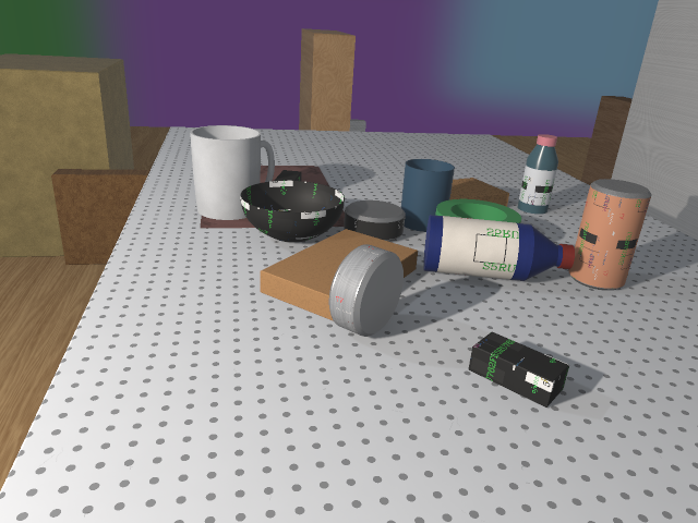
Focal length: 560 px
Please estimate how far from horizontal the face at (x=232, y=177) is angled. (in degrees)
About 88 degrees.
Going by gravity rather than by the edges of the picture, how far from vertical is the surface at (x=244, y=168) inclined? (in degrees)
About 2 degrees.
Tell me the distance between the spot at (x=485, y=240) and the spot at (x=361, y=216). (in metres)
About 0.180m.
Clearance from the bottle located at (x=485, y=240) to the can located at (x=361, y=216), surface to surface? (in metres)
About 0.056m.
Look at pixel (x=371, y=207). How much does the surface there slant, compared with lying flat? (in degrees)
About 0 degrees.
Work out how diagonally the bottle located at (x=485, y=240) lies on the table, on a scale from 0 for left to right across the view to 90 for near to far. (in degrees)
About 6 degrees.
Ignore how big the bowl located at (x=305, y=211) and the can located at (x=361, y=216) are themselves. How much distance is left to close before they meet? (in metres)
About 0.009m.
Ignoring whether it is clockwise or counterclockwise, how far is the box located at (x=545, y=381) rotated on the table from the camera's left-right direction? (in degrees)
About 41 degrees.
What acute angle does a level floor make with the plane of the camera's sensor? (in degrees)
About 66 degrees.
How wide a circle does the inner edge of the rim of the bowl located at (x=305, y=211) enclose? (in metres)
About 0.136m.
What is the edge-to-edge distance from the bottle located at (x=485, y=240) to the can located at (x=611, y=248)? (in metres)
About 0.010m.
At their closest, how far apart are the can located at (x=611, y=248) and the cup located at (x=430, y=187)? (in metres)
About 0.191m.
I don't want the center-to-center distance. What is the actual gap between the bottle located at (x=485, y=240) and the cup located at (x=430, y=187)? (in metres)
About 0.095m.
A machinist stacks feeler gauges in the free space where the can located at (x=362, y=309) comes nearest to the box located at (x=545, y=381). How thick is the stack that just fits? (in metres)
About 0.094m.
